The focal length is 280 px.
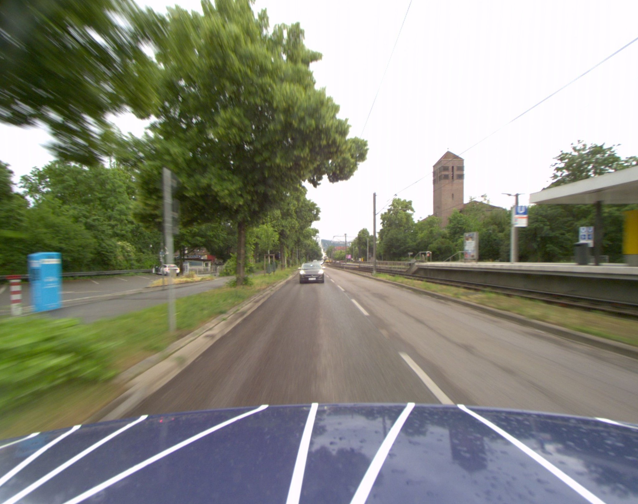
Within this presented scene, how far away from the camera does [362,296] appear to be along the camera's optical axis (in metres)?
12.3

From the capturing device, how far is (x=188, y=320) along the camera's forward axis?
22.0 feet

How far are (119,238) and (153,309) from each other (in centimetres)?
3507

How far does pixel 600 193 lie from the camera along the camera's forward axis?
31.1 feet

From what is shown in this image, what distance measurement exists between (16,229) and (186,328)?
79.3ft

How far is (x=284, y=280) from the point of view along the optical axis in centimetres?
2074

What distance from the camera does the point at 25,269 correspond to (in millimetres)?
21689

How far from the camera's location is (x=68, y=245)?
23403 mm

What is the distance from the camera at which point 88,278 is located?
27451 mm

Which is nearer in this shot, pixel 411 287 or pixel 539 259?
pixel 411 287

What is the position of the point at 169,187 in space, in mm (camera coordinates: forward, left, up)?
(5198, 2721, 1166)

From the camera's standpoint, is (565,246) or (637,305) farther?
(565,246)

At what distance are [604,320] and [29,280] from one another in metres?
32.9

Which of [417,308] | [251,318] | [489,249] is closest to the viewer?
[251,318]

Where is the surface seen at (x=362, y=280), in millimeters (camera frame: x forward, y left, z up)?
(21618, -3280, -2221)

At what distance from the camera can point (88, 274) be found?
2733 centimetres

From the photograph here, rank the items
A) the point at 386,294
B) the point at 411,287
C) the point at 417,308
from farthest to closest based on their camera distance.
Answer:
1. the point at 411,287
2. the point at 386,294
3. the point at 417,308

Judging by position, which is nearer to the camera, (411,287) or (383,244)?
(411,287)

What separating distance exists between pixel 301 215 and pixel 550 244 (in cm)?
3013

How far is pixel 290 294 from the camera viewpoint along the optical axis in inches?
549

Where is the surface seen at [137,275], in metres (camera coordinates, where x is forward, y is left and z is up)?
(34.47, 22.17, -2.86)

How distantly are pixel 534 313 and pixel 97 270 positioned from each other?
116ft

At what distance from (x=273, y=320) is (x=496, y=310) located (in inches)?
245
